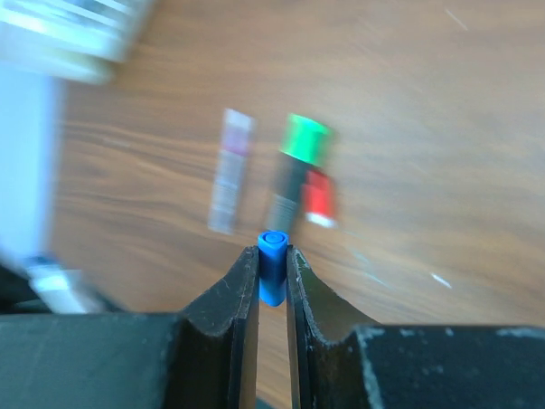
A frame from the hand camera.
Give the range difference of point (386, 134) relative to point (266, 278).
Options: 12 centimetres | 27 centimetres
12 centimetres

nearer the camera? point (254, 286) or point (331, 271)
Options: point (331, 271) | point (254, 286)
point (254, 286)

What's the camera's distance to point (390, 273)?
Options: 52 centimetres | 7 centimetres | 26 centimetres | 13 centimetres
26 centimetres

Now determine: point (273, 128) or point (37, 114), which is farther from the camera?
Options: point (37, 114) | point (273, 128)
point (37, 114)

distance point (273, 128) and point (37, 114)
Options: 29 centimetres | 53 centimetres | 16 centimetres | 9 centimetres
53 centimetres

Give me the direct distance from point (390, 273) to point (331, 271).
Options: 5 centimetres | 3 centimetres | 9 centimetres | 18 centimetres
5 centimetres

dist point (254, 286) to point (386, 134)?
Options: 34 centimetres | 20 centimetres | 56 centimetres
20 centimetres

